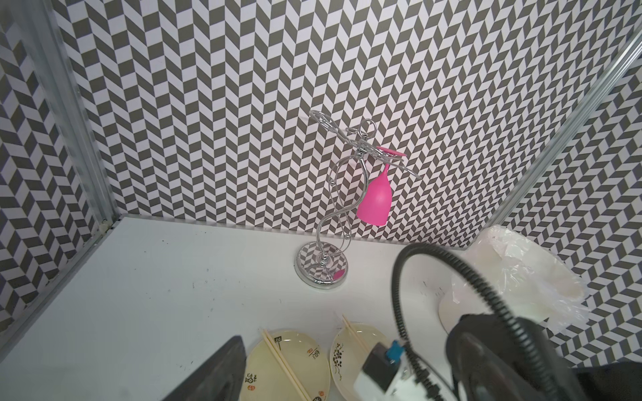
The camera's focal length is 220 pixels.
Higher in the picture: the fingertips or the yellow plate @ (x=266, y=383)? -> The fingertips
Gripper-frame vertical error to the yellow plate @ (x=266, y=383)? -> Down by 0.322 m
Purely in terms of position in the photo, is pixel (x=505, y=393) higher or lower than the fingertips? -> Lower
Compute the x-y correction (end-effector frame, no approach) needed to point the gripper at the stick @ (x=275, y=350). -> Left by 0.124 m, down by 0.313 m
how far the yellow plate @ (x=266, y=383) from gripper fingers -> 0.381 m
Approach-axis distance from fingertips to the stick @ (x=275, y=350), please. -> 0.207 m
